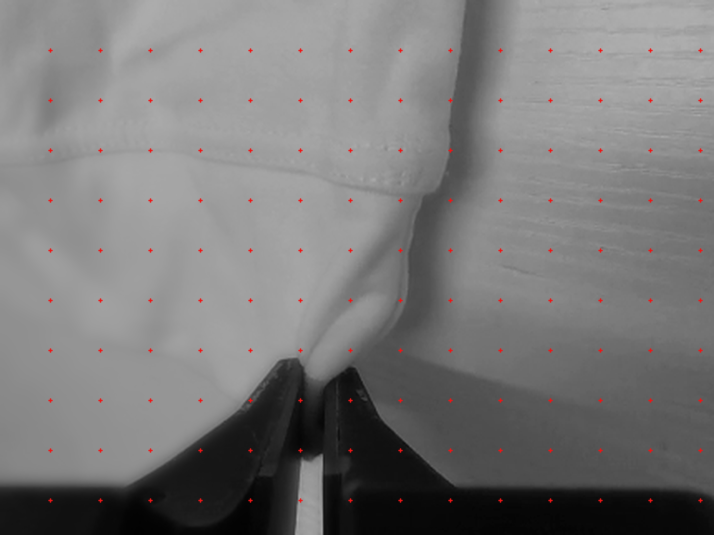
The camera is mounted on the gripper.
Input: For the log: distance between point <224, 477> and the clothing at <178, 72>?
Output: 11.2 cm.
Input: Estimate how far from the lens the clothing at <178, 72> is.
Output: 16.0 cm.
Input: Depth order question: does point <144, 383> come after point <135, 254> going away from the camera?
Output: Yes.
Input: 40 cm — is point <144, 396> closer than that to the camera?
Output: Yes.
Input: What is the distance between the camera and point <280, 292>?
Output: 15.4 cm.
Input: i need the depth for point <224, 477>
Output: 8.1 cm.
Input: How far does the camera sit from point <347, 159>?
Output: 13.2 cm.
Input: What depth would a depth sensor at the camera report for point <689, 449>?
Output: 12.8 cm.
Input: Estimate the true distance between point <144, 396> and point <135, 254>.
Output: 7.2 cm.
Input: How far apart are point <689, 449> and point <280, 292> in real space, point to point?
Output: 9.4 cm.
